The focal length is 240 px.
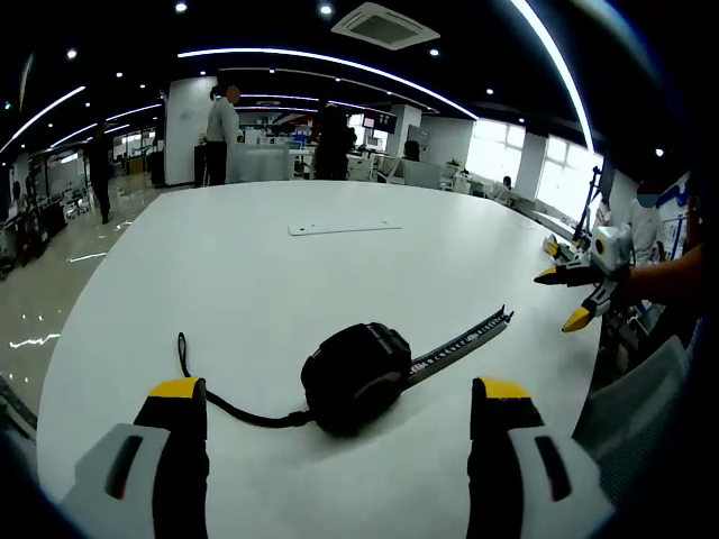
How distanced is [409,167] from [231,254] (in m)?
1.495

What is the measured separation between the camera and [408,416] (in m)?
0.182

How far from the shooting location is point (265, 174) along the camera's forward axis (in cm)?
142.7

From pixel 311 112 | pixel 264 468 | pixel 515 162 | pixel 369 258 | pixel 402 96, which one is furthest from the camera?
pixel 311 112

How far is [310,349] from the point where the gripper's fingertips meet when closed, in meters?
0.131

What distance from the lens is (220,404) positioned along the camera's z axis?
0.160 meters

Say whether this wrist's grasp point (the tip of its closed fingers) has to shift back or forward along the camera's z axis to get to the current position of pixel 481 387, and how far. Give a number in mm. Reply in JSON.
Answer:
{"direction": "back", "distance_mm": 25}

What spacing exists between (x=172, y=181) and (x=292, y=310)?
5.577m

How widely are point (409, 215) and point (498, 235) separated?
36.4cm

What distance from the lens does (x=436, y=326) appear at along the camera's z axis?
0.961 feet

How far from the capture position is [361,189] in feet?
3.240

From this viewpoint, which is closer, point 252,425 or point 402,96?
point 252,425

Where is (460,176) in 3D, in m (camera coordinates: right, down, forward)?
(2.326, -2.043, 4.275)

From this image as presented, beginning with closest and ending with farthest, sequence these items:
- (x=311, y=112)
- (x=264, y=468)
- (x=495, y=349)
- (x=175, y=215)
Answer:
1. (x=264, y=468)
2. (x=495, y=349)
3. (x=175, y=215)
4. (x=311, y=112)

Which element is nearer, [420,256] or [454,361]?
[454,361]

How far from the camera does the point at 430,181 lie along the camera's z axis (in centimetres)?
167.2

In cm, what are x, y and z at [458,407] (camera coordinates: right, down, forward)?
(10.9, 13.2, 19.0)

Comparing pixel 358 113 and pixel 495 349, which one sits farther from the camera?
pixel 358 113

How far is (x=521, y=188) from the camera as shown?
4199 mm

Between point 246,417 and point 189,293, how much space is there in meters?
0.204

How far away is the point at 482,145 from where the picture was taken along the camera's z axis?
4919 mm

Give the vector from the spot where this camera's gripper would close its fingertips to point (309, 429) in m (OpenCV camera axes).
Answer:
(-0.036, 0.069, 0.047)

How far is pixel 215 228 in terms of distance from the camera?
0.465 metres

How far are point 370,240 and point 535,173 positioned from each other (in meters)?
5.787

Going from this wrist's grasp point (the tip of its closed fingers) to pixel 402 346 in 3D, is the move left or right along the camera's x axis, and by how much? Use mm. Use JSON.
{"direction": "right", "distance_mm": 34}

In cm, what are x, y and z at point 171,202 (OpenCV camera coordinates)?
(-61.7, -24.9, 62.4)

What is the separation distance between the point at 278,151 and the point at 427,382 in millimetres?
1641
